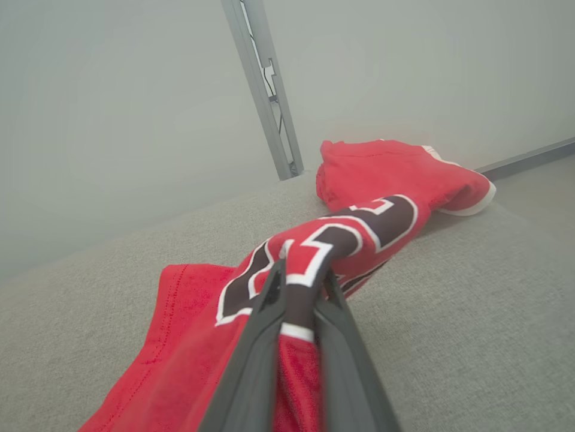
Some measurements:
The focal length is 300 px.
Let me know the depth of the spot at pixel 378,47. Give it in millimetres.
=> approx. 664 mm
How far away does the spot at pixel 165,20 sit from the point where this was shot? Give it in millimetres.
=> approx. 580 mm
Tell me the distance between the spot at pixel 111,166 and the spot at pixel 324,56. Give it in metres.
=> approx. 0.524 m
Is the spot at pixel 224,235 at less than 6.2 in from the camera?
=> no
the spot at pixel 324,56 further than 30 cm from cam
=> yes
